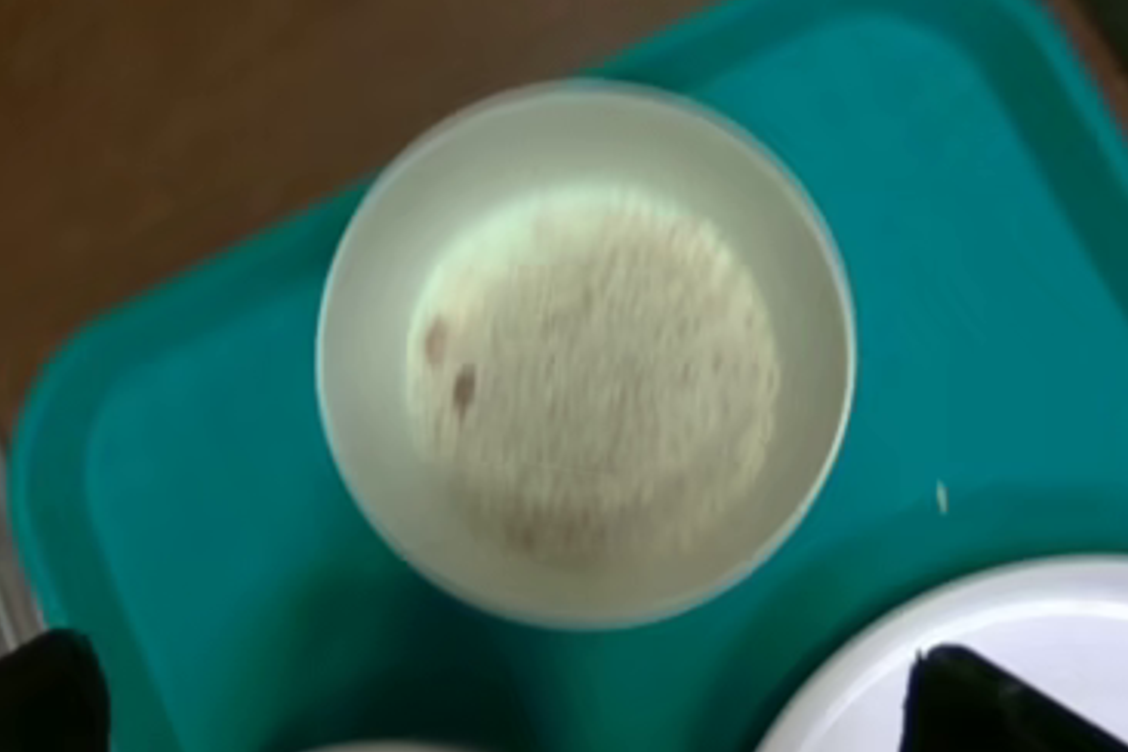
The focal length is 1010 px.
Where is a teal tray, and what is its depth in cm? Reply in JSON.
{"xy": [1070, 402], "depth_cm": 25.3}
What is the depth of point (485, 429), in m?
0.248
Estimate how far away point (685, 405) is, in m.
0.244
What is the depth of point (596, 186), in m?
0.240
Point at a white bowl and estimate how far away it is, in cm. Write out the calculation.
Pixel: (584, 130)
Endpoints: (587, 81), (587, 624)
Span in the image = 624 - 81 = 543 px
Physical span ≈ 12.1 cm
Distance from the camera = focal length * physical span / span in the image = 1010 * 12.1 / 543 = 22.5 cm
